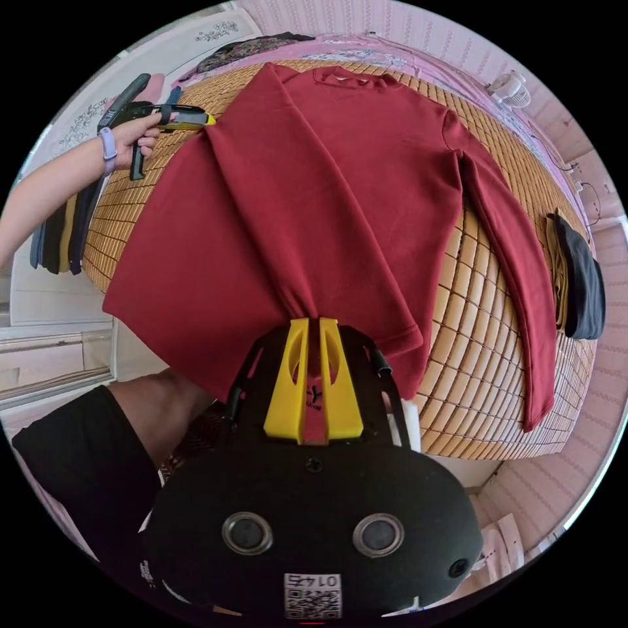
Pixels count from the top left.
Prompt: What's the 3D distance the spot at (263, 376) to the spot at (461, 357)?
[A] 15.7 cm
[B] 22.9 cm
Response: [B] 22.9 cm

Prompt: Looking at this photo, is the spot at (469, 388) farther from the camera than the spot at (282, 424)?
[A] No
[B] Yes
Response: [B] Yes

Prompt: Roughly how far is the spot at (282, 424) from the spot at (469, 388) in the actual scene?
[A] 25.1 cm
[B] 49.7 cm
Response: [A] 25.1 cm

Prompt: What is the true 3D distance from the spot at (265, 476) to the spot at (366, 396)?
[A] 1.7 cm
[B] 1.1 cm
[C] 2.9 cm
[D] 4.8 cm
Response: [D] 4.8 cm

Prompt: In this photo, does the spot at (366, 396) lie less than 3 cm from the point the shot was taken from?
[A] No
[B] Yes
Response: [A] No

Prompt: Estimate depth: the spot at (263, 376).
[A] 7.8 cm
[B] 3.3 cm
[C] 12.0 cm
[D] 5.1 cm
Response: [A] 7.8 cm

